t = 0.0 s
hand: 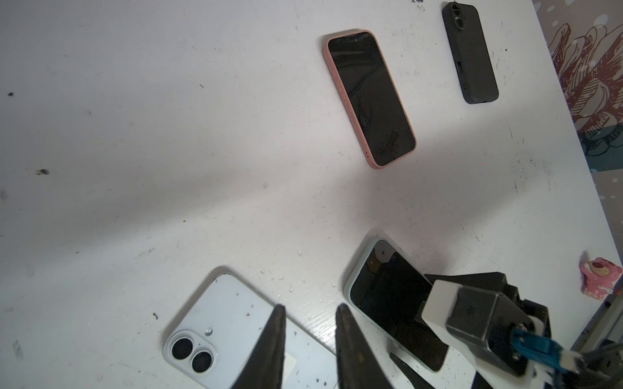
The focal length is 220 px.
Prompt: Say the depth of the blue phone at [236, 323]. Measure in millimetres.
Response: 181 mm

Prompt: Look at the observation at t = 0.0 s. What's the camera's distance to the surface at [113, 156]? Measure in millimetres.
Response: 171 mm

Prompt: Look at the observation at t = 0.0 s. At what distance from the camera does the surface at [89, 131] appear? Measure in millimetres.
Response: 167 mm

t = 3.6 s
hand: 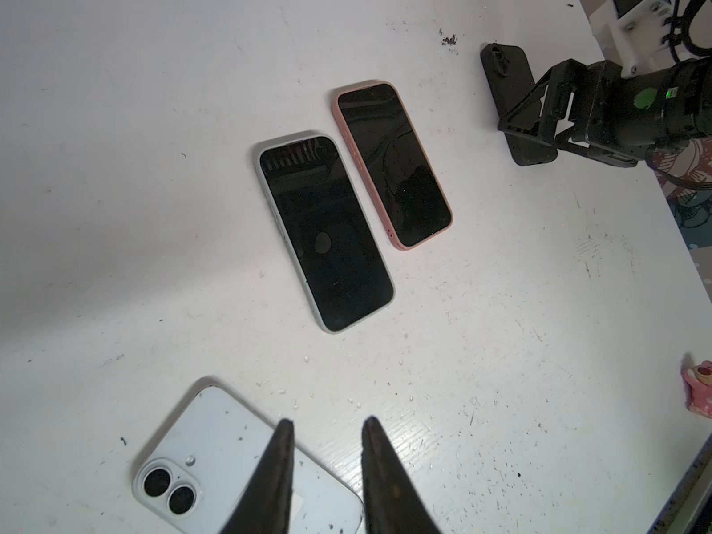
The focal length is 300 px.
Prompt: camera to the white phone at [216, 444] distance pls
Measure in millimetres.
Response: 188 mm

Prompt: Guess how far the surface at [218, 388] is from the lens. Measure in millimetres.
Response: 194 mm

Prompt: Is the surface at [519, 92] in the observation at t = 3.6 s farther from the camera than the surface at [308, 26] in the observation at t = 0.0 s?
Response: yes

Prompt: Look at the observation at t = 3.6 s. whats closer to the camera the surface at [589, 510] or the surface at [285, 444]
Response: the surface at [285, 444]

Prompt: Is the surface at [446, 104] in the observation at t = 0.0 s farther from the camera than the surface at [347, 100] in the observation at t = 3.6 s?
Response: yes

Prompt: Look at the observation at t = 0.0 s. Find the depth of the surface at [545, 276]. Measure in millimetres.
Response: 347 mm

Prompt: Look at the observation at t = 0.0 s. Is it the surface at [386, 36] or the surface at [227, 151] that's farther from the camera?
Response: the surface at [386, 36]

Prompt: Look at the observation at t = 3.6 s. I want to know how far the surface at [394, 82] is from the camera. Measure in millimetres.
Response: 317 mm

